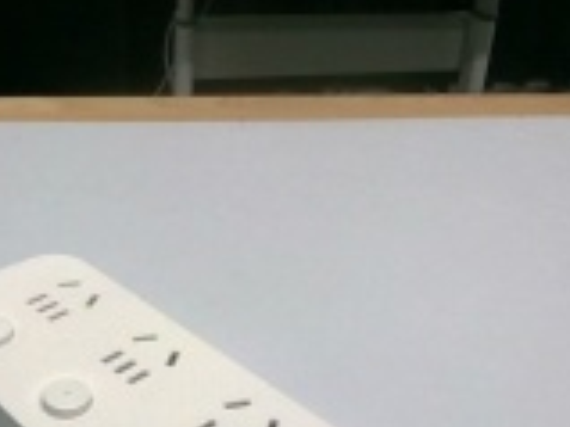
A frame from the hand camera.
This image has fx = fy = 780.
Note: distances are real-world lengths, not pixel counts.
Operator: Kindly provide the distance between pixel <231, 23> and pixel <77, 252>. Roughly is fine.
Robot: roughly 160 cm
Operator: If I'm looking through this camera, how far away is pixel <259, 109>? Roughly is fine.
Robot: Pixel <259, 109> sits about 60 cm away.
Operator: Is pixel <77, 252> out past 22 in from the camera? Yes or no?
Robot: No.
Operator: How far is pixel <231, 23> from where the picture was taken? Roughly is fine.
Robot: Depth: 189 cm.
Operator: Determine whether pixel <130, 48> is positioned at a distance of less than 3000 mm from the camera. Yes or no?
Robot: Yes.
